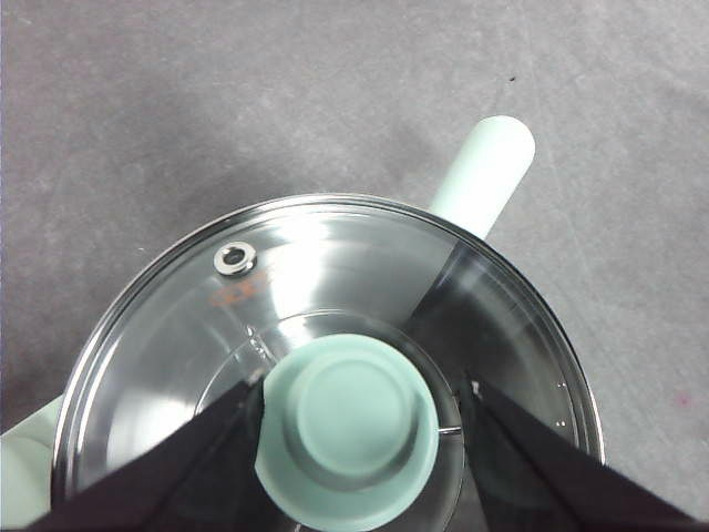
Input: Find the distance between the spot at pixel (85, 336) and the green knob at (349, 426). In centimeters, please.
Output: 23.2cm.
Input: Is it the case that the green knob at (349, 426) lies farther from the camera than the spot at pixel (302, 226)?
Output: No.
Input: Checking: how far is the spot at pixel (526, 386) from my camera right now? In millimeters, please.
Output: 165mm.
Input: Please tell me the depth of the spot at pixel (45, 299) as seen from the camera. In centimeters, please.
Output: 29.6cm.
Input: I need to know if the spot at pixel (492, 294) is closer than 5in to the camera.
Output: No.
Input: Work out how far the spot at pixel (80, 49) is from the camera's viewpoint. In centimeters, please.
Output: 36.7cm.
